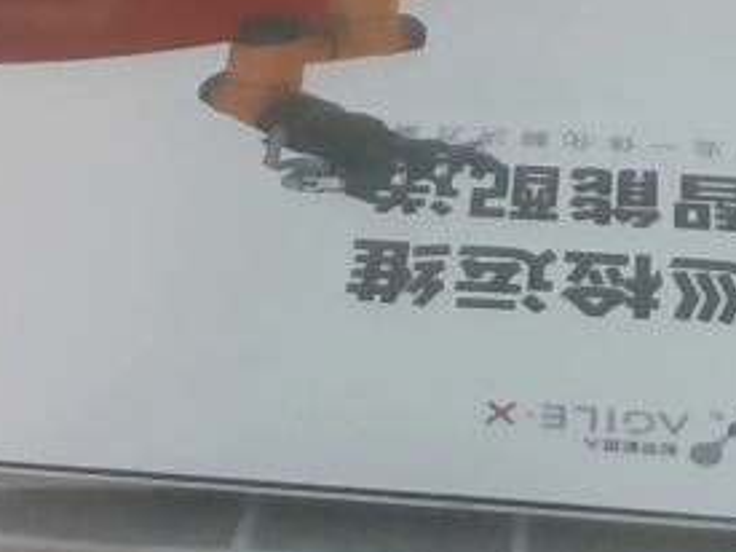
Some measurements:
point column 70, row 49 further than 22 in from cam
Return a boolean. false
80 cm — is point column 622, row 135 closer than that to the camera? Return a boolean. true
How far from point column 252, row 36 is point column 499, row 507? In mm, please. They're about 146 mm apart.
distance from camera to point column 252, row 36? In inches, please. Somewhere near 14.4 in.
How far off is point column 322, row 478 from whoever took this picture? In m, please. Estimated at 0.264 m.
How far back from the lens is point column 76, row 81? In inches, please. The camera is 13.9 in from point column 76, row 81.
